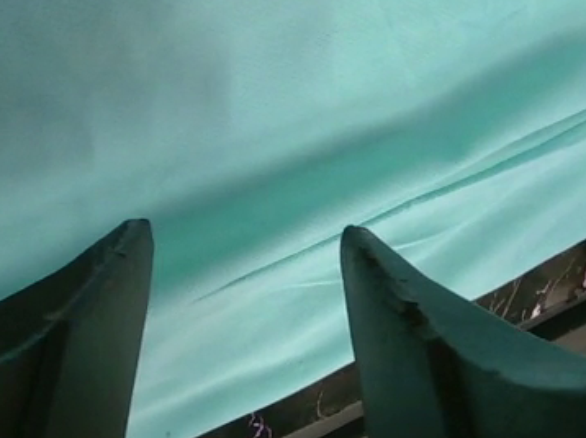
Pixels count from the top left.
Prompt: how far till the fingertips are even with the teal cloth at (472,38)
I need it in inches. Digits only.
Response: 3.2

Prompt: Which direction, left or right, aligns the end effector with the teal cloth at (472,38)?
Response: right

